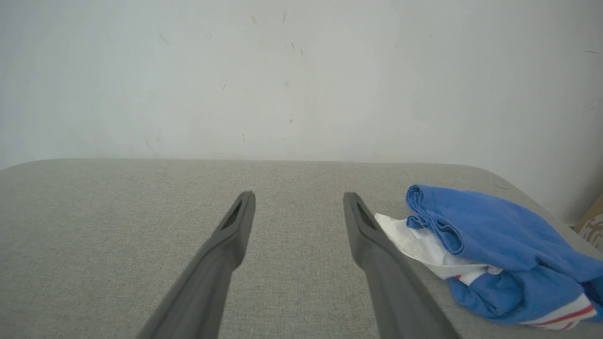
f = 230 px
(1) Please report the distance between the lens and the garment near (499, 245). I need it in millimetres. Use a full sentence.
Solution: The distance between the camera and the garment near (499, 245) comes out to 202 mm.
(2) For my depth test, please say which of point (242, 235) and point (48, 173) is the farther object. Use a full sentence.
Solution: Seen from the camera, of point (242, 235) and point (48, 173) the further one is point (48, 173).
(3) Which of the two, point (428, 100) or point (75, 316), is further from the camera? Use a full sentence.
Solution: Ranking point (428, 100) and point (75, 316) by depth, the farther comes out as point (428, 100).
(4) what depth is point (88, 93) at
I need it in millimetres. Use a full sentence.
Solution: Along the camera's viewing axis, point (88, 93) is 563 mm out.
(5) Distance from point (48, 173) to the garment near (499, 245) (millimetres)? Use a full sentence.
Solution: The 3D distance between the garment near (499, 245) and point (48, 173) comes to 706 mm.
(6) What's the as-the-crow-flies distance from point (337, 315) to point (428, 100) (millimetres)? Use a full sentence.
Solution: The direct distance between point (337, 315) and point (428, 100) works out to 518 mm.
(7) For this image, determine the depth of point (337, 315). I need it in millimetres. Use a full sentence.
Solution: In this image, the depth of point (337, 315) is roughly 199 mm.
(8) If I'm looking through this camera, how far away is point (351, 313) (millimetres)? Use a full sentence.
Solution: From the viewpoint of this photo, point (351, 313) is 201 mm away.
